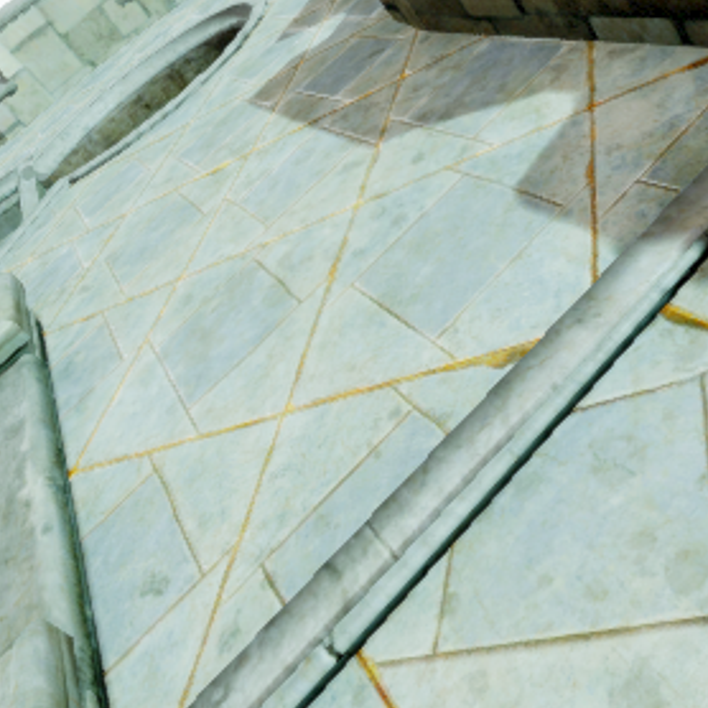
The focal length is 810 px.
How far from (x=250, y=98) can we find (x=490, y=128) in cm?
319

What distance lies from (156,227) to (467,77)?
7.87 ft

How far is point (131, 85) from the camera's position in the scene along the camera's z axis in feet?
34.0

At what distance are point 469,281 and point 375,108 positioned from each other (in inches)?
80.1

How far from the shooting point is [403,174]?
12.6ft

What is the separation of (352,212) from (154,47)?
827 centimetres

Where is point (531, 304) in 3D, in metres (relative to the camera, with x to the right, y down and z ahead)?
(0.59, -0.18, 2.69)

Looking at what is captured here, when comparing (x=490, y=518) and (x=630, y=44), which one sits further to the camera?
(x=630, y=44)

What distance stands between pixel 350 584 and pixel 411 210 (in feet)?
5.85

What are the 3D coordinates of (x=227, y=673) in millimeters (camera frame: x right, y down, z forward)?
(-320, 789, 2362)

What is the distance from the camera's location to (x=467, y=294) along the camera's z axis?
2.93m

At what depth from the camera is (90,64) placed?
12.6m

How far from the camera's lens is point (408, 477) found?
7.88 feet

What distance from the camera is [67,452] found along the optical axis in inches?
158

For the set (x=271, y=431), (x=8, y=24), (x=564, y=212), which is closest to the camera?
(x=564, y=212)

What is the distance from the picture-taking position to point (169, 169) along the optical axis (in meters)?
6.22

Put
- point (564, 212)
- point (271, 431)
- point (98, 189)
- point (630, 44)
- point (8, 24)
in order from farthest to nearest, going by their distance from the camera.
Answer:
1. point (8, 24)
2. point (98, 189)
3. point (630, 44)
4. point (271, 431)
5. point (564, 212)

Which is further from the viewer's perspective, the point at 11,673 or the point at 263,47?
the point at 263,47

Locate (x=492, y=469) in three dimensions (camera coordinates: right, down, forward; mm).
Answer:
(372, 282, 2261)

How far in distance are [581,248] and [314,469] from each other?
1154 mm

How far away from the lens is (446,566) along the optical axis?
226 cm

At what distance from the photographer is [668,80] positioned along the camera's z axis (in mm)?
3020

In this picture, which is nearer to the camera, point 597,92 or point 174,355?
point 597,92
